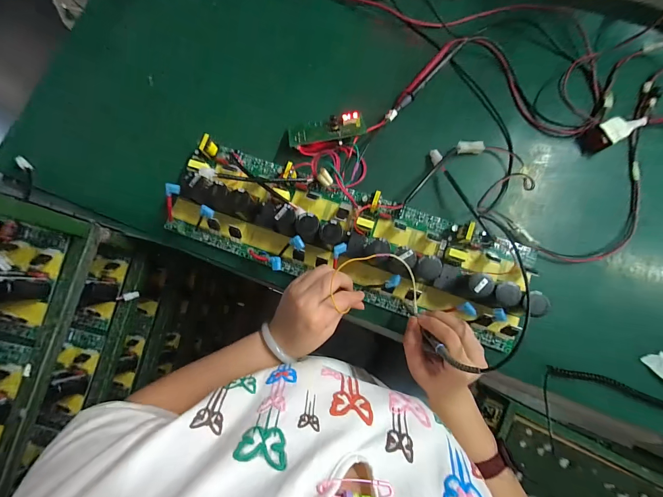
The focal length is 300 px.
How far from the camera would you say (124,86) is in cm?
45.5

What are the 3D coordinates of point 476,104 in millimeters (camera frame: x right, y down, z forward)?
(200, -199, 418)

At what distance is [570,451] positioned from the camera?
27.01 inches

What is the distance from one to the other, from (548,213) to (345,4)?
0.43m

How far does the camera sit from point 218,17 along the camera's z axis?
1.575 ft

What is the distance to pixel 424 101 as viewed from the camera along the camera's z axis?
41.7cm

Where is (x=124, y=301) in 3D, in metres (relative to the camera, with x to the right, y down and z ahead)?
(-0.335, 0.085, 0.489)

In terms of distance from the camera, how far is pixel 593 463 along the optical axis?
0.68 m

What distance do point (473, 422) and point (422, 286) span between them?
0.543 ft

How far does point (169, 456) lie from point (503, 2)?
67.4 cm

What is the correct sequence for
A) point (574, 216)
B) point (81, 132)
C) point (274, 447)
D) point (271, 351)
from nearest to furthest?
point (274, 447), point (271, 351), point (574, 216), point (81, 132)

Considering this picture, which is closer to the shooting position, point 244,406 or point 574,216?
point 244,406

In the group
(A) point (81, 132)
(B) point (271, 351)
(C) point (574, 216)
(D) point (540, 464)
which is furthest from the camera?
(D) point (540, 464)

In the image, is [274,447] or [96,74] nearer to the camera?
[274,447]

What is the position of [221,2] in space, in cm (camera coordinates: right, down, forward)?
(-17.5, -39.0, 48.1)

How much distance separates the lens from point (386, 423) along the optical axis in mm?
283

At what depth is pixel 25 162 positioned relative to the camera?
44.1cm

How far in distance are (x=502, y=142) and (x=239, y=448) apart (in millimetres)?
461

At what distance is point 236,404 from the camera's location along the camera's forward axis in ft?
0.88

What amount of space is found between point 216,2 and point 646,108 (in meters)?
0.64

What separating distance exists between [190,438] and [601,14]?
70.6cm

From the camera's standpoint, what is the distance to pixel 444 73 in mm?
419
